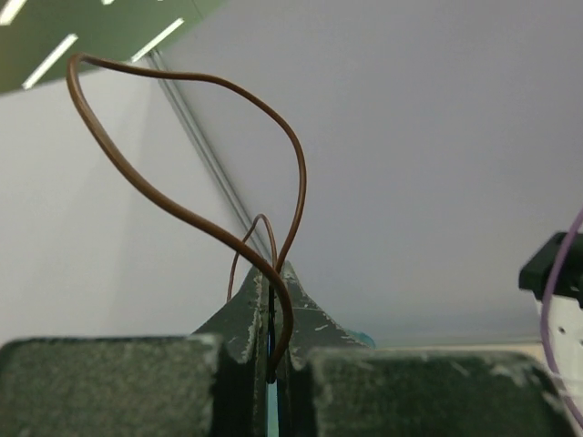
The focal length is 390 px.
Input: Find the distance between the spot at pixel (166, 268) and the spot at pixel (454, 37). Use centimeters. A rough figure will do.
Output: 75 centimeters.
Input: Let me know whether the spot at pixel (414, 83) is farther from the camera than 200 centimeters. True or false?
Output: False.
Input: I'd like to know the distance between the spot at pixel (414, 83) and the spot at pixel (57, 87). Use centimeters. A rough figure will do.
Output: 72 centimeters.
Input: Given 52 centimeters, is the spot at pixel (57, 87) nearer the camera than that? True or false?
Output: False.
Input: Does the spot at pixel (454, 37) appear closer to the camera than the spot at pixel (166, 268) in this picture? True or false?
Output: True.
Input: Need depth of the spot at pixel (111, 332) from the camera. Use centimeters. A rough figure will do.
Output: 76 centimeters.
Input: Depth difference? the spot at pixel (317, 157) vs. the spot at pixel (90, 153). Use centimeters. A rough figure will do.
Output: 14 centimeters.
